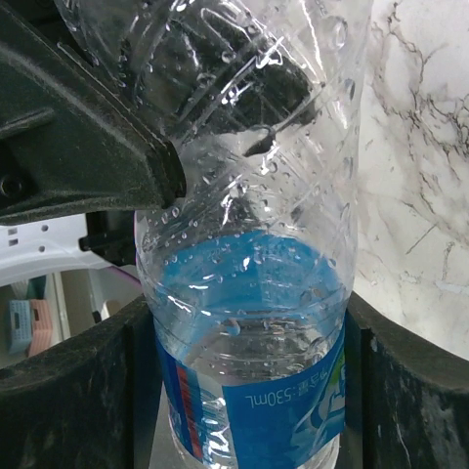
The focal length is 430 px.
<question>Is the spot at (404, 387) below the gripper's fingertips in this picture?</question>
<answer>Yep</answer>
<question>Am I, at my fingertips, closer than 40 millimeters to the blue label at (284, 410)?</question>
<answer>Nope</answer>
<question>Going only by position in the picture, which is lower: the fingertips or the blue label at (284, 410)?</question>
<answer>The blue label at (284, 410)</answer>
